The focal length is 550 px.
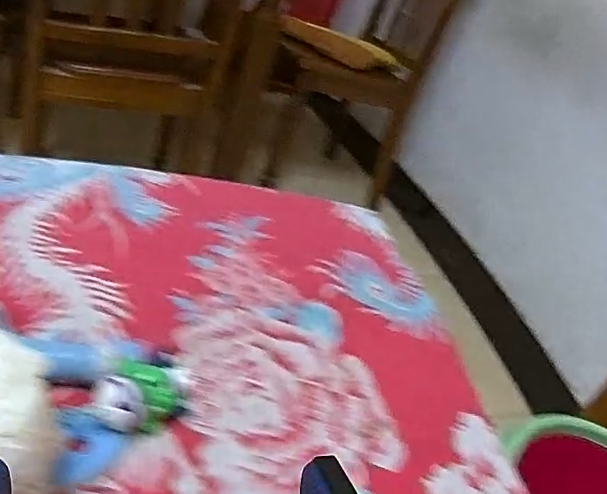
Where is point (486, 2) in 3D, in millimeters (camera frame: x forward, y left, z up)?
(1485, -590, 738)

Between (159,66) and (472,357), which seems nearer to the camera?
(159,66)

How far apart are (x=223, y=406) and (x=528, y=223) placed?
1307 millimetres

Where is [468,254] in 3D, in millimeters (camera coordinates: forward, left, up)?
(1547, -484, -11)

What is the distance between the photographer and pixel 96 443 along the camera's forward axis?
0.19 m

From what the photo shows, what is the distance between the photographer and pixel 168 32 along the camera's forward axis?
917mm

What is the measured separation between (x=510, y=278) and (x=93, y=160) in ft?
3.91

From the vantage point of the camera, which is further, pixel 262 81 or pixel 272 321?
pixel 262 81

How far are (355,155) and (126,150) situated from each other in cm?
88.3

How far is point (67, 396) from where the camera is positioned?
0.20m

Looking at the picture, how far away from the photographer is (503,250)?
1.44 meters

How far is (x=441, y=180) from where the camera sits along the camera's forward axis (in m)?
1.68

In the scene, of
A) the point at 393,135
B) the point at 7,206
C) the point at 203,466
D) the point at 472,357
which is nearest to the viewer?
the point at 203,466

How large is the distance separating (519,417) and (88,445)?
125.7 centimetres

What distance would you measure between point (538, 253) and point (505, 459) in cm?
117.0

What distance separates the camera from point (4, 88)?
1.44 meters

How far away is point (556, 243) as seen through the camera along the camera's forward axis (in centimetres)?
127.6

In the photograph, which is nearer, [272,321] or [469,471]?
[469,471]

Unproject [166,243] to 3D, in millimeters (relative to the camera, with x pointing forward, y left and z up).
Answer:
(319, 81, 3)

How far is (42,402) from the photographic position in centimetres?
13.2

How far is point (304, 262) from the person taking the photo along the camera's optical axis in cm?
35.8

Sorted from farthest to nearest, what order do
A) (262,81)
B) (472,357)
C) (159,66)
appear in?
1. (472,357)
2. (262,81)
3. (159,66)

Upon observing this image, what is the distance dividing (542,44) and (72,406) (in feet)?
4.84
